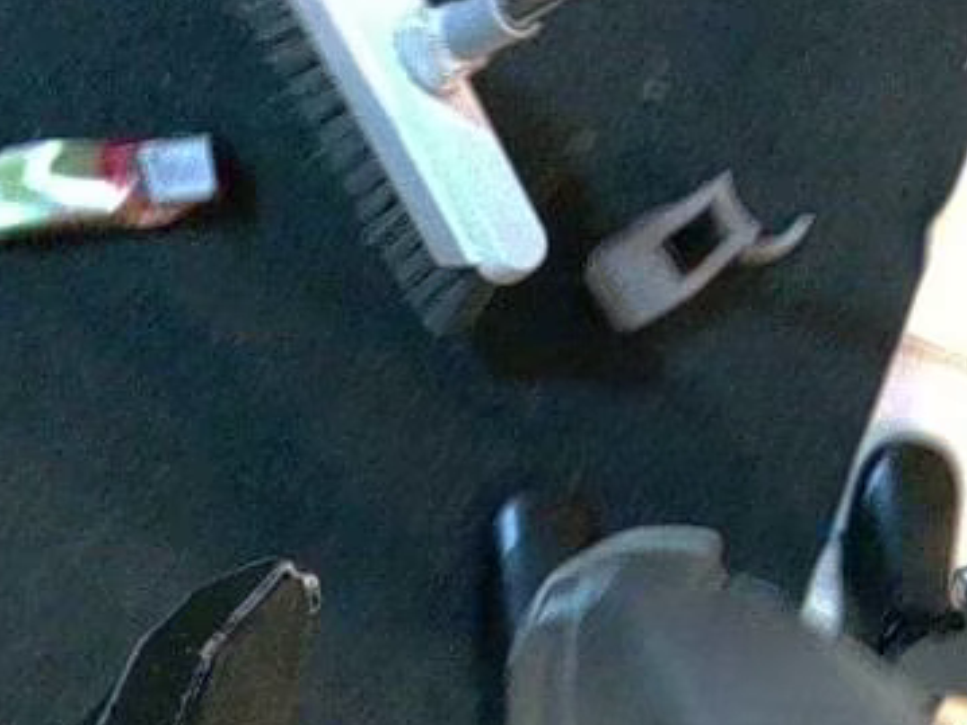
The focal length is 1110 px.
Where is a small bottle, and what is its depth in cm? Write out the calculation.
Position in the image: (63, 187)
Edges: (62, 141), (68, 229)
Size in the image = sqrt((68 - 62)**2 + (229 - 141)**2) = 88 px
Real size ~ 4.7 cm
Distance = focal length * real size / size in the image = 1110 * 4.7 / 88 = 59.3 cm
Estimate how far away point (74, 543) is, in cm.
61.6
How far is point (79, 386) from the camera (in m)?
0.611
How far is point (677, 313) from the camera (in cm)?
65.7
